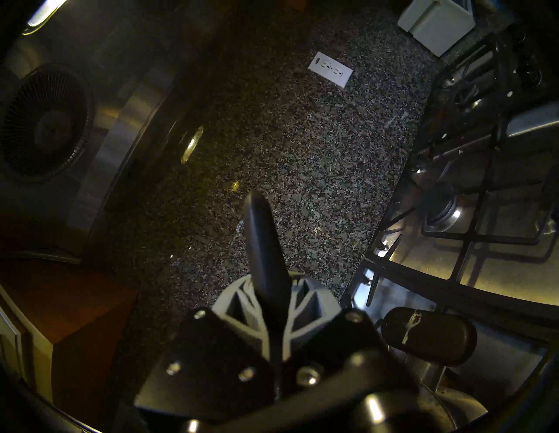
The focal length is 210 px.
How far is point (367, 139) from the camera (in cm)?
54.9
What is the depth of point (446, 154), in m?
0.368
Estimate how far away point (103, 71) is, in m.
0.320
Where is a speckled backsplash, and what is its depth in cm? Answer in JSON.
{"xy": [301, 150], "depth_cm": 53.2}
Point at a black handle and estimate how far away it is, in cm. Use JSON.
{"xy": [266, 250], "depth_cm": 10.8}
